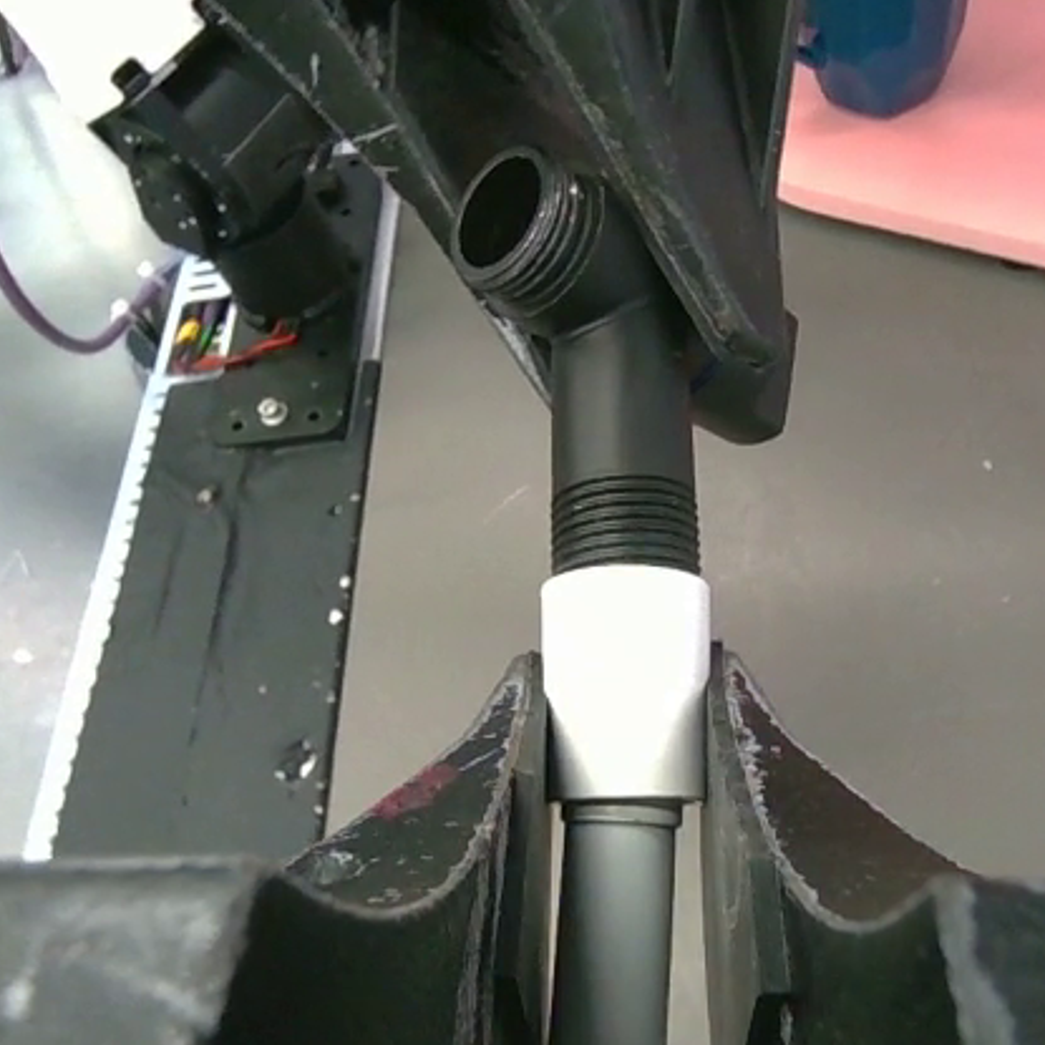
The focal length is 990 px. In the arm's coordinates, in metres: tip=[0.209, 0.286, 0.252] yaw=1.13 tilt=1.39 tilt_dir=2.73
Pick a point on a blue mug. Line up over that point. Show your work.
Blue mug: at (885, 13)
Going straight down, the gripper lands at: (639, 678)
Gap right in the image ≈ 0.086 m
Gap up in the image ≈ 0.361 m
Image right, in the arm's axes = (cos(yaw), sin(yaw)) = (cos(1.13), sin(1.13)) = (0.427, 0.904)
Image up, in the arm's axes = (-sin(yaw), cos(yaw)) = (-0.904, 0.427)
Move = gap right × image right + gap up × image up = 0.086 × (0.427, 0.904) + 0.361 × (-0.904, 0.427) = (-0.290, 0.232) m
New position = tip + move = (0.209, 0.286) + (-0.290, 0.232) = (-0.081, 0.518) m
Distance to move = √((-0.290)² + 0.232²) = 0.371 m
Lined up to begin with (within 0.02 m)? 0.371 ≥ 0.02, so no
